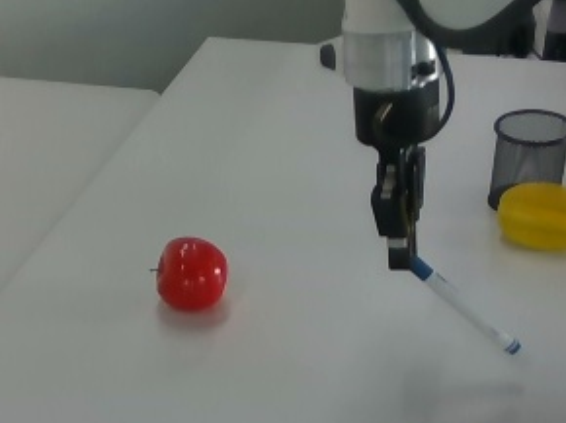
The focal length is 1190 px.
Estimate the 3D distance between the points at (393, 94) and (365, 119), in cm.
4.4
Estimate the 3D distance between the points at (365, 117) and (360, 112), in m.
0.010
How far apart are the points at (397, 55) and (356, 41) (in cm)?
3.8
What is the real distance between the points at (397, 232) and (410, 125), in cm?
10.0
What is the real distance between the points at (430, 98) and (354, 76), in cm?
6.9
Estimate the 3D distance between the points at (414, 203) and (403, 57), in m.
0.141
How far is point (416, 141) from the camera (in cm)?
104.3
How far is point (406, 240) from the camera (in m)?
1.108
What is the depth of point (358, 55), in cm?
101.9
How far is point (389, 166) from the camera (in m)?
1.057
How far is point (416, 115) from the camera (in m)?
1.033
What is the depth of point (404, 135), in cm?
103.9
